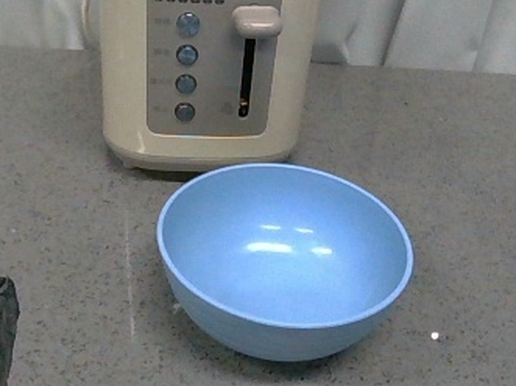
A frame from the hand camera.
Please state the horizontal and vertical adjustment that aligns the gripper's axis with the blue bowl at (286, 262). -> Right by 37mm; down by 172mm.
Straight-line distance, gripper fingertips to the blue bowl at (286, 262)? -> About 297mm.
